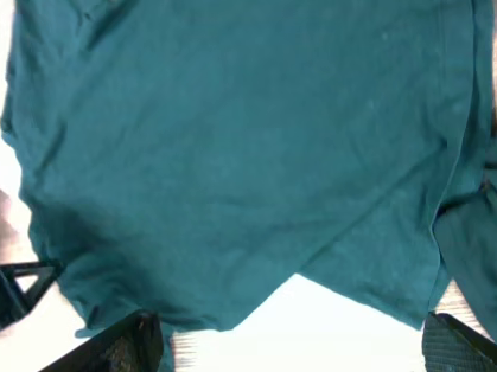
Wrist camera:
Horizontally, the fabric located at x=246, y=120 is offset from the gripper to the left.
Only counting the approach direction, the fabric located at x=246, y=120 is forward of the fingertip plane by 12 in.
